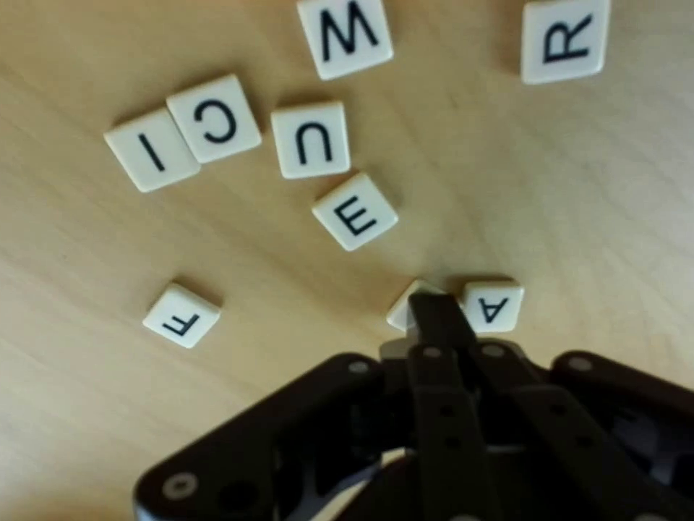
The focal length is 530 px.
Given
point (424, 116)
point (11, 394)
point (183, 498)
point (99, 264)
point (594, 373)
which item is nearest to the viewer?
point (183, 498)

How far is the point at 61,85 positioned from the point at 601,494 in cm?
14.3

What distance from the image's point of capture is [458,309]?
156 millimetres

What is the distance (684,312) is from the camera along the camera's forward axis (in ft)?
0.594

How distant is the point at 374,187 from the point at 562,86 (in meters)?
0.054

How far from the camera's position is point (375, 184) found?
0.492ft

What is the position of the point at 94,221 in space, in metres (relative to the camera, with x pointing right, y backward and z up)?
(-0.073, -0.152, 0.011)

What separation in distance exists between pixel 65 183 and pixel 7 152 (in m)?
0.016

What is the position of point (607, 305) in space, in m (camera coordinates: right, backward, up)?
(0.087, -0.178, -0.015)

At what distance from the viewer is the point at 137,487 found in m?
0.084

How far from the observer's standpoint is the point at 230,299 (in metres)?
0.169

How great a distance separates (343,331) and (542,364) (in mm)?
74

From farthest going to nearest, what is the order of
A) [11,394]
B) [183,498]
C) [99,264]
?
[11,394], [99,264], [183,498]

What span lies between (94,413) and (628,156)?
7.78 inches

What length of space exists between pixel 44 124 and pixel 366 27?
3.38 inches

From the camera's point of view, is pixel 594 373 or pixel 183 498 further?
pixel 594 373

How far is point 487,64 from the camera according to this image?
0.134m

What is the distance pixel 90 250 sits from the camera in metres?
0.157

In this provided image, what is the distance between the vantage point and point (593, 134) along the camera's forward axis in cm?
14.5

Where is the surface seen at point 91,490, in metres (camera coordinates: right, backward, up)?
(-0.107, -0.220, -0.096)

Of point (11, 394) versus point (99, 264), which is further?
point (11, 394)

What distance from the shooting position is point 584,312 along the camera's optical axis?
0.588 ft

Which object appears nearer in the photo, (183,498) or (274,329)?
(183,498)
